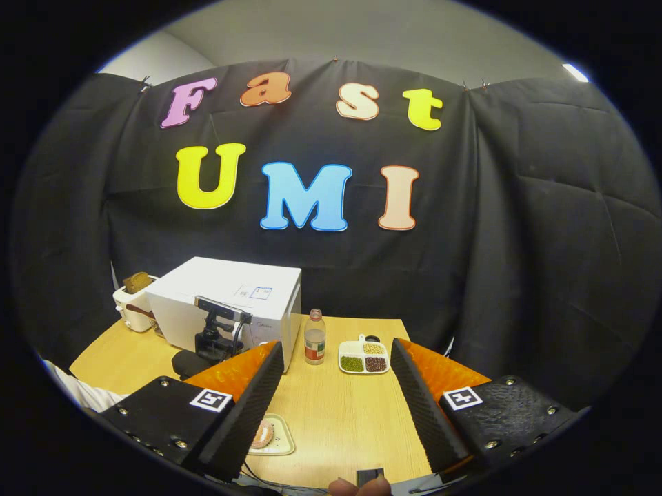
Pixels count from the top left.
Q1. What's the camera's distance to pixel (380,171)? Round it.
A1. It's roughly 80 centimeters from the lens.

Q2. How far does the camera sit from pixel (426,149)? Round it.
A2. Maybe 79 centimeters.

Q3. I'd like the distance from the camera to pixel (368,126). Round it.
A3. It's about 76 centimeters away.

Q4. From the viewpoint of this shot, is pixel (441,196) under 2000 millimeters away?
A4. Yep.

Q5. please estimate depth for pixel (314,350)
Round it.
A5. 54 centimeters, roughly.

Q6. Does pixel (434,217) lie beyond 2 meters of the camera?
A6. Nope.

